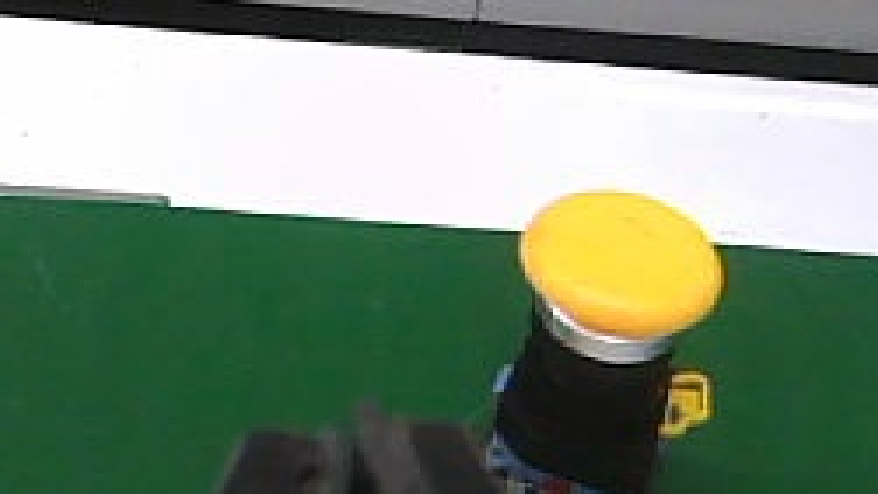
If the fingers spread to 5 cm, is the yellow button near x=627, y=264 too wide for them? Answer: No
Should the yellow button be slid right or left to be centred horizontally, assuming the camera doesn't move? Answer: Left
